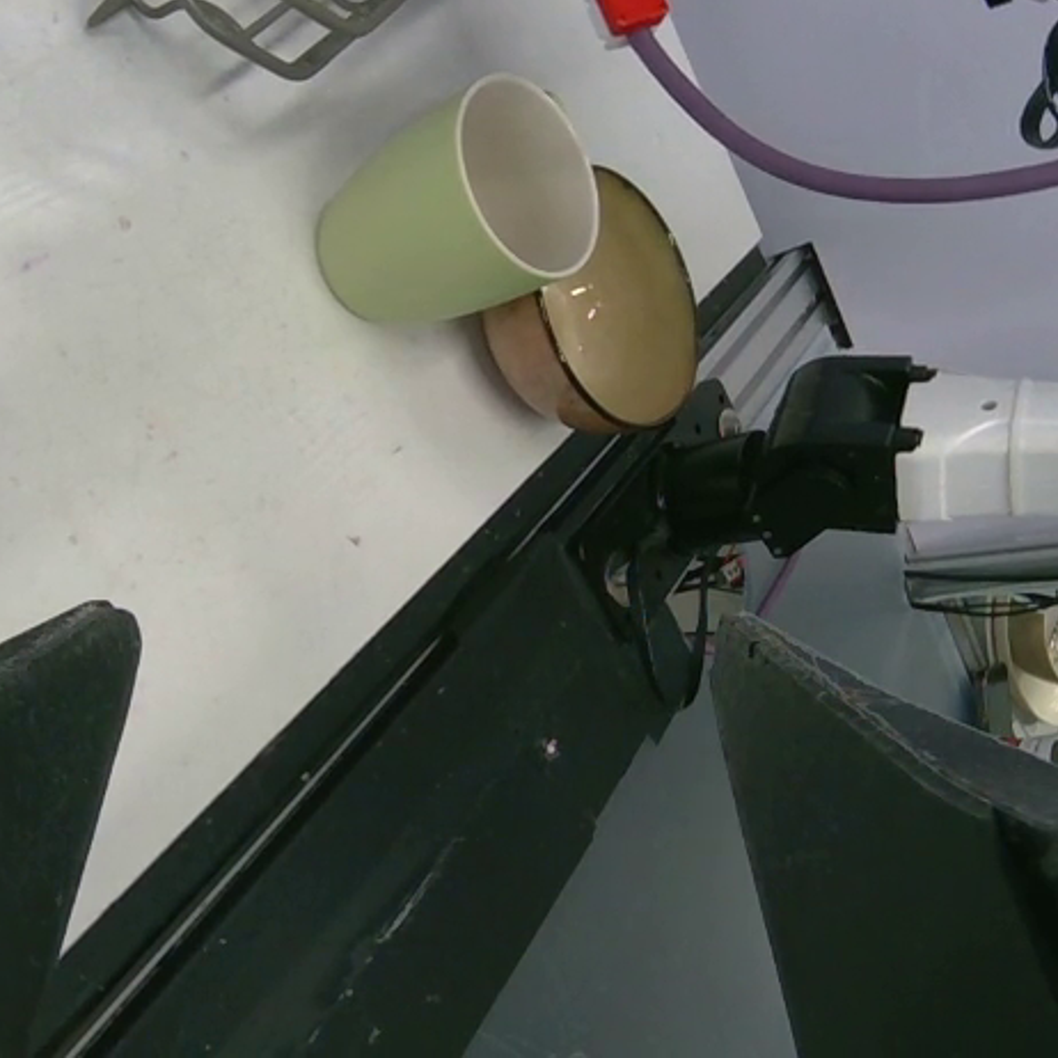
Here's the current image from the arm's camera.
**Question:** Between the dish rack at (312, 10) and the image centre, which has the smaller pixel x-coordinate, the object or the centre?
**Answer:** The object.

**Question:** Pushing it away from the image centre, which direction does the dish rack at (312, 10) go: left or right?
**Answer:** Left.

